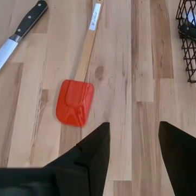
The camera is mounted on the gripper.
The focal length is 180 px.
The photo places the spatula at 74,102 at a depth of 34 cm.
Measured from the camera, the point at 101,21 is 39 cm away.
From the viewpoint of this photo, the point at 55,45 is 39 cm away.
The point at 55,45 and the spatula at 74,102 sit about 14 cm from each other.
The point at 140,78 sits 35 cm from the camera.
Relative to the camera, the point at 158,69 sits at a depth of 35 cm.
